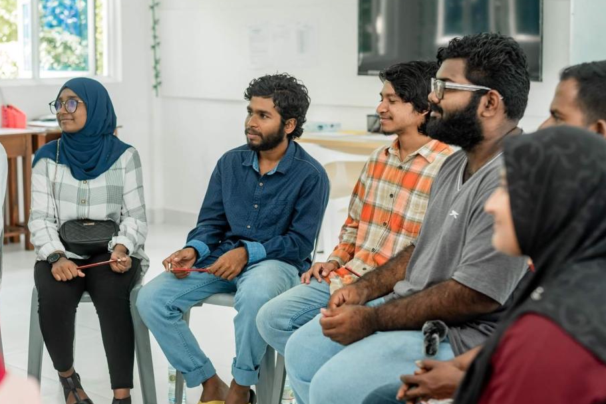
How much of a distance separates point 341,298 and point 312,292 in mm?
347

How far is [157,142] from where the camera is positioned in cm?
785

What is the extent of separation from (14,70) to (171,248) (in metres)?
1.85

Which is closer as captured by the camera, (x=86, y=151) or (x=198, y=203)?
(x=86, y=151)

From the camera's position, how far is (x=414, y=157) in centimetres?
320

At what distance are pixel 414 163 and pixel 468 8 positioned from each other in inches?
112

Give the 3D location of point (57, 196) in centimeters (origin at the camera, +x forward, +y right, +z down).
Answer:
(368, -93, -2)

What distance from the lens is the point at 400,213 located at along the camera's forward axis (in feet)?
10.3

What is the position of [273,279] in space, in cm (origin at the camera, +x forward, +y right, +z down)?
(338, -10, 27)

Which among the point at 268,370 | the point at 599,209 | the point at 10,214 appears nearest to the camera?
the point at 599,209

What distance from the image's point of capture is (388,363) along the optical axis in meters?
2.47

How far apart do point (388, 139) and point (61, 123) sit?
2543 millimetres

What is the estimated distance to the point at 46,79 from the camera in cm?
727

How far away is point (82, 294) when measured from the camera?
356 cm

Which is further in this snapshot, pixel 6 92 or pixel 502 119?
pixel 6 92

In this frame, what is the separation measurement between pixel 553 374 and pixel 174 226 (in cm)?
633

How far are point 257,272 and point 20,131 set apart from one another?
3.61m

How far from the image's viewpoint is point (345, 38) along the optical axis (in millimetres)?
6442

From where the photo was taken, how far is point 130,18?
7622 millimetres

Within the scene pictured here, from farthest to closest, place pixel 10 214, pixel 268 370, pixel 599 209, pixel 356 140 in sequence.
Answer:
pixel 10 214 > pixel 356 140 > pixel 268 370 > pixel 599 209

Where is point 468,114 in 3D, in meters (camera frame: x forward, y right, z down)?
(2.61, 0.44, -0.23)

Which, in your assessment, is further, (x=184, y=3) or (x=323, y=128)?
(x=184, y=3)

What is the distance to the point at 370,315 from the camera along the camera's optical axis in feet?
8.61
